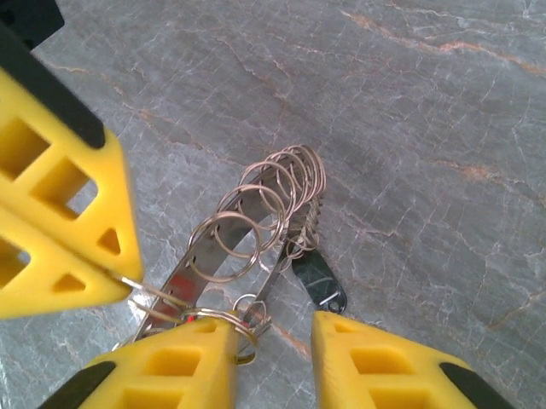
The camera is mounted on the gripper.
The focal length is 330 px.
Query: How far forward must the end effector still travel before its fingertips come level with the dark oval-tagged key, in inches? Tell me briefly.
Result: Estimated 4.0 inches.
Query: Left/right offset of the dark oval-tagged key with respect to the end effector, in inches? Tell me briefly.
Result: Roughly 1.1 inches right.
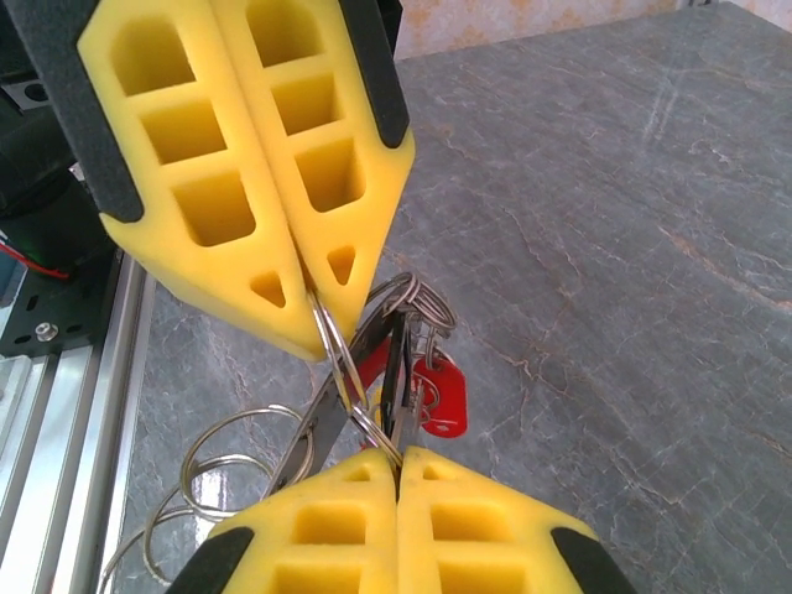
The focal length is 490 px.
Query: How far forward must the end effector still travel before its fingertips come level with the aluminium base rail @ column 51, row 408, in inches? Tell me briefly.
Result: Estimated 6.9 inches.
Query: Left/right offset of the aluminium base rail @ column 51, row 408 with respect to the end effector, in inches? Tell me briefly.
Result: Roughly 8.9 inches left.
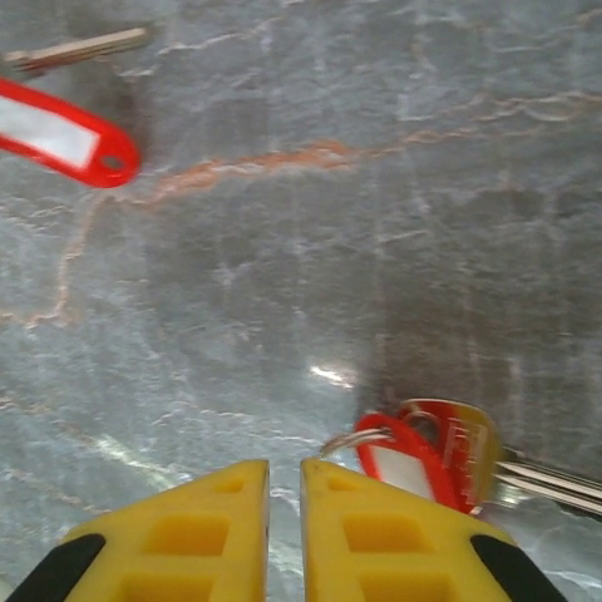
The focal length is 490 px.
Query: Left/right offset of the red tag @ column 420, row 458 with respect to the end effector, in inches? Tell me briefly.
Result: Roughly 1.1 inches right.
